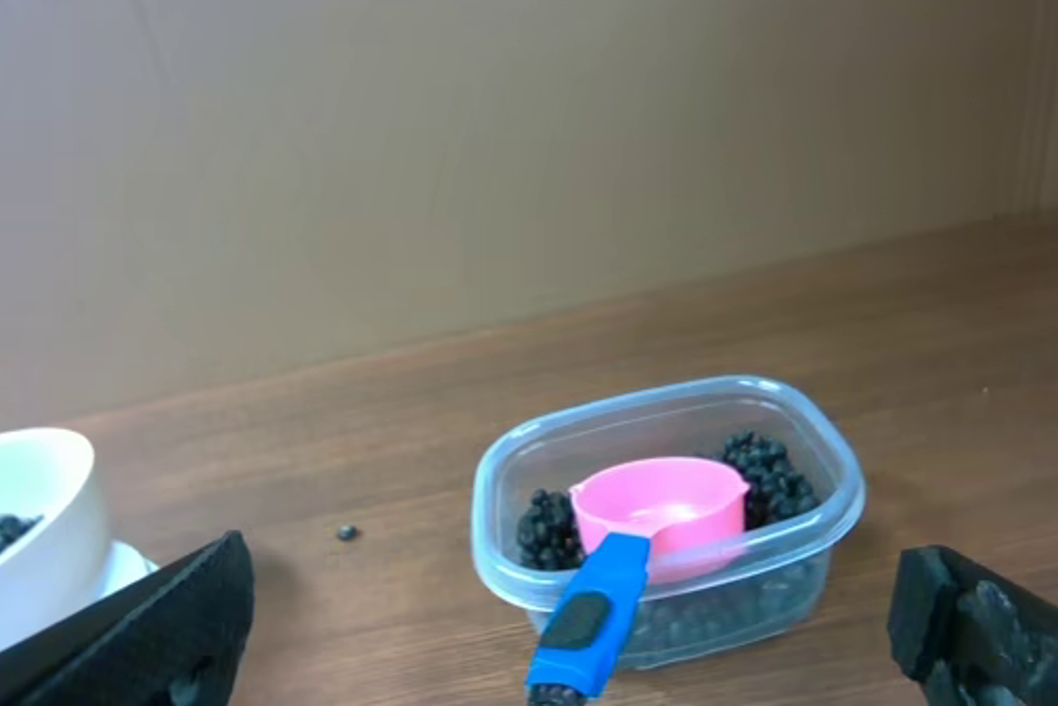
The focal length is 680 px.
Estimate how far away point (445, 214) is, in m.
0.588
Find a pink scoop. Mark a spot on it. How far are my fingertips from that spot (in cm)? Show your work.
Where the fingertips would meet: at (582, 577), depth: about 9.5 cm
Pink scoop: at (667, 499), depth: about 31.4 cm
Ahead = object depth - fingertip depth = 31.4 - 9.5 = 21.9 cm
Right of the fingertips: about 3.9 cm
Down from the fingertips: about 4.5 cm
Total distance = sqrt(ahead^2 + right^2 + down^2) = sqrt(21.9^2 + 3.9^2 + 4.5^2) = 22.7 cm
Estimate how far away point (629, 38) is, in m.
0.546
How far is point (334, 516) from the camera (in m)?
0.423
